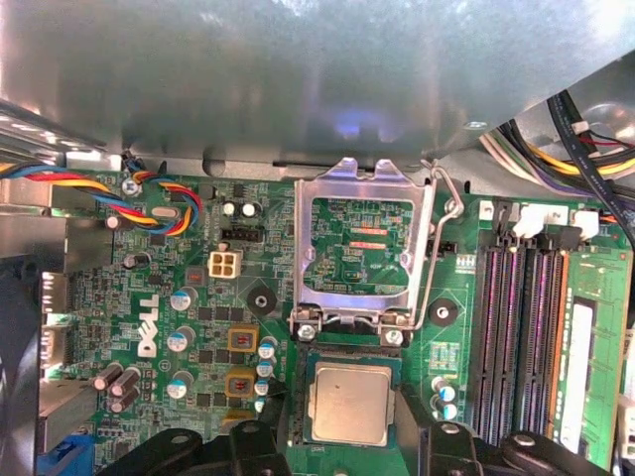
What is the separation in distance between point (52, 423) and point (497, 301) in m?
0.170

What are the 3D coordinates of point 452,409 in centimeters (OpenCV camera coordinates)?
(5.4, 6.7, 15.6)

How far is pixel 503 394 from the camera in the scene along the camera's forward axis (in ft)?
0.521

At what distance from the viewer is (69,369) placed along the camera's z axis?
0.529 ft

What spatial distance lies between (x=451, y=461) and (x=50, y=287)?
0.155 meters

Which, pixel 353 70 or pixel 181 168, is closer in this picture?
pixel 353 70

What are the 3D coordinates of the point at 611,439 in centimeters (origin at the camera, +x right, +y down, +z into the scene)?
(9.6, 6.4, 12.7)

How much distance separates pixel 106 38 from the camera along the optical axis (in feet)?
0.195

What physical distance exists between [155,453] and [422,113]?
100mm

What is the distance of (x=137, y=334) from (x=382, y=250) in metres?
0.107

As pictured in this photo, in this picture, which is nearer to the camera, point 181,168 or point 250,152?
point 250,152

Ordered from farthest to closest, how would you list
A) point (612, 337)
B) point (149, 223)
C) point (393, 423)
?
1. point (393, 423)
2. point (612, 337)
3. point (149, 223)

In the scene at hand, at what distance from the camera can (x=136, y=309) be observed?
0.530 ft

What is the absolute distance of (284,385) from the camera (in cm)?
15.8

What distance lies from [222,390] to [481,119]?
0.457 ft

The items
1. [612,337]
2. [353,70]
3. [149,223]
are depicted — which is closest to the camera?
[353,70]

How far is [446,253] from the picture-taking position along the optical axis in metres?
0.153

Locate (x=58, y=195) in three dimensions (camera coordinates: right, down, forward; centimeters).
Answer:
(-9.1, -1.6, 13.5)

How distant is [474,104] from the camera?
79 mm

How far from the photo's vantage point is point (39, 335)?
11.0 cm

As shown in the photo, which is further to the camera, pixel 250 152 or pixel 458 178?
pixel 458 178

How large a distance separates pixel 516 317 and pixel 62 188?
0.588 ft

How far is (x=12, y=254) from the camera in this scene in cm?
13.0
